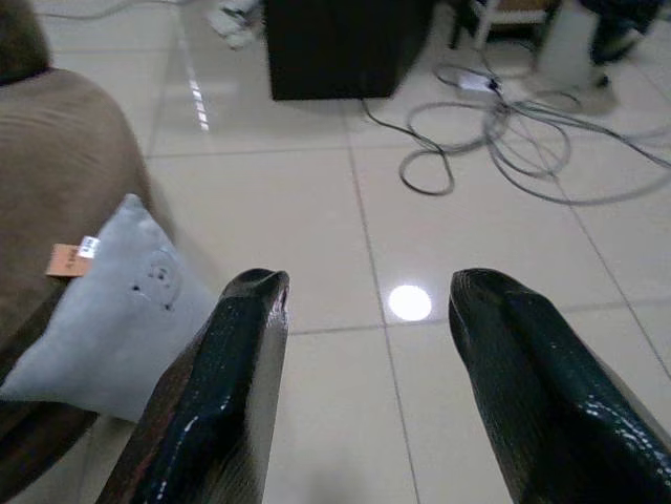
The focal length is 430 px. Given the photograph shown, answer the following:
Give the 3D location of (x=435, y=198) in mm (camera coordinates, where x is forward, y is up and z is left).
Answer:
(1084, 125, -256)

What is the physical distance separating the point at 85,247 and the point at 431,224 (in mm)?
741

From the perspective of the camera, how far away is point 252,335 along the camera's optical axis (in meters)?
0.066

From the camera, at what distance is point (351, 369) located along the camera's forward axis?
84.2 cm

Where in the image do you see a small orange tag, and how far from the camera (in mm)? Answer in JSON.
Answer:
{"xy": [69, 258], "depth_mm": 544}

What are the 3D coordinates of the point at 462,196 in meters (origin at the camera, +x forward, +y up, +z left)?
(1.091, 0.131, -0.328)

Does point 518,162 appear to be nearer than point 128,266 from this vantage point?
No

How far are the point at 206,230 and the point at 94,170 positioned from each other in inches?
15.27

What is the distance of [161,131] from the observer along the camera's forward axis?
1.203 metres

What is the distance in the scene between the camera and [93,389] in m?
0.515

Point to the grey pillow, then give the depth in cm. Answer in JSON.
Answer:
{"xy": [121, 320], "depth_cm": 52.7}

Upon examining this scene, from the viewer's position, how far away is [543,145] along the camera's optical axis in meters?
1.209

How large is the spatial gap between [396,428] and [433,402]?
8.7 centimetres

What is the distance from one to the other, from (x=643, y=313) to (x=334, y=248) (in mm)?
681

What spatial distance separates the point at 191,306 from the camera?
0.622 meters

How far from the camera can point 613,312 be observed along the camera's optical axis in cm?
91.9

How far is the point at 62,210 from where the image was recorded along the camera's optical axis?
0.571 m

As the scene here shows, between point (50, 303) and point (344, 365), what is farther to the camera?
point (344, 365)
